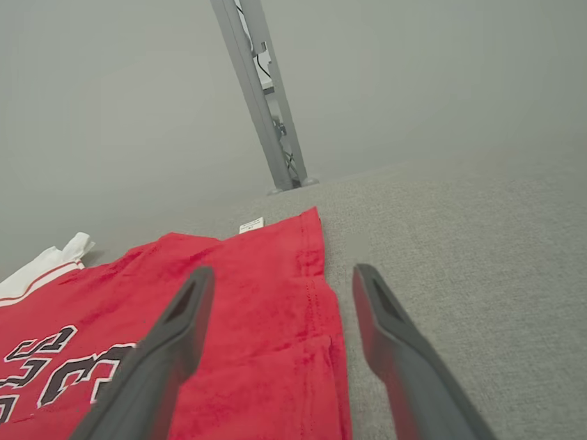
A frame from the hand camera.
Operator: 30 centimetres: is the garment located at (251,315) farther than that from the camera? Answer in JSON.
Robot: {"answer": false}
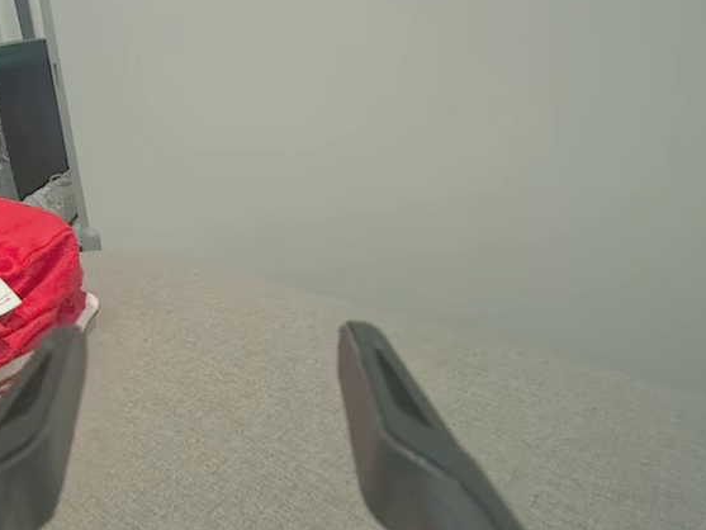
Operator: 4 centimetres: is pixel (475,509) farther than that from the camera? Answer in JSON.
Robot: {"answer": true}
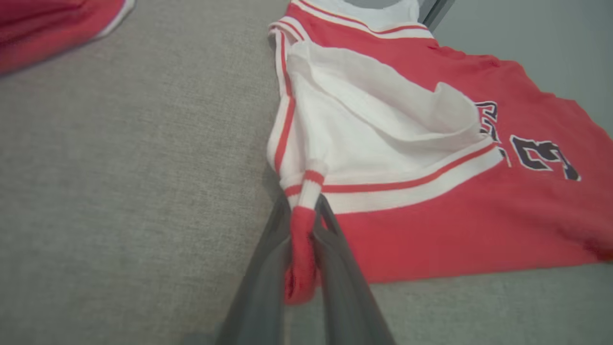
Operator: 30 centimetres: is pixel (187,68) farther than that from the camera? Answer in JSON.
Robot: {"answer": false}
